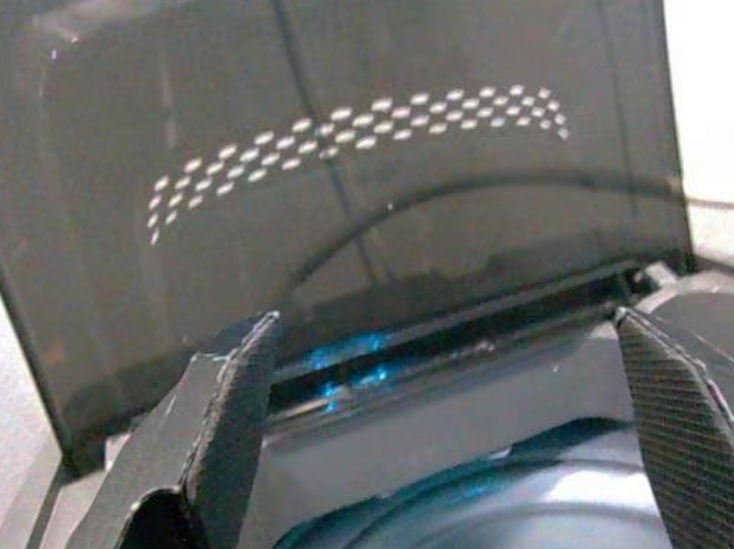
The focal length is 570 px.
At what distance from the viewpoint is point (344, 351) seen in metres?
0.34

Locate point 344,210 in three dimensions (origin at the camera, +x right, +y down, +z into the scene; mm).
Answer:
(-13, -37, 328)

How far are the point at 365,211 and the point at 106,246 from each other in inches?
5.53

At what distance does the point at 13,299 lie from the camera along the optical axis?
0.29 metres

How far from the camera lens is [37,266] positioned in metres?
0.29

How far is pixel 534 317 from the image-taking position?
36.1cm

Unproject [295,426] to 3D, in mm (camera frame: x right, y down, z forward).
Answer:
(-39, 83, 312)

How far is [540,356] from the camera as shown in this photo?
1.127 feet

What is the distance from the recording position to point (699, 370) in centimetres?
8.3

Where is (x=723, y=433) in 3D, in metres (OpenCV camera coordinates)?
(0.047, 0.021, 0.074)

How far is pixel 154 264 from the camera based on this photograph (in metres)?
0.31

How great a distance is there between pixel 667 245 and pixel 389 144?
0.21 meters

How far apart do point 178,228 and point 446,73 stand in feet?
0.57

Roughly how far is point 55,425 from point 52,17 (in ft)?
0.68

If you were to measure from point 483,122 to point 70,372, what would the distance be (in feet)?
0.88

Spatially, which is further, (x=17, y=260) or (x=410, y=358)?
(x=410, y=358)

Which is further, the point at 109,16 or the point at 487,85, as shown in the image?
the point at 487,85

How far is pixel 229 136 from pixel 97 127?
0.06 m

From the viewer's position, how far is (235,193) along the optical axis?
1.012 ft

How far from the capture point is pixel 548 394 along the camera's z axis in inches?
13.47

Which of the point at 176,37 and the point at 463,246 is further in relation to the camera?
the point at 463,246
